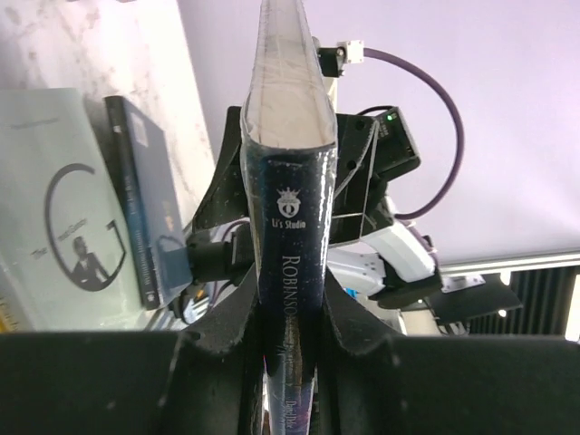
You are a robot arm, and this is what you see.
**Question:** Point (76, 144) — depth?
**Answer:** 289 mm

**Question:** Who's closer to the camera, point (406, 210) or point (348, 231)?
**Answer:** point (348, 231)

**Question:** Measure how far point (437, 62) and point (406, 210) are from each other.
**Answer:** 326 mm

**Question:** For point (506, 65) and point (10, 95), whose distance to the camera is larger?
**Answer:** point (506, 65)

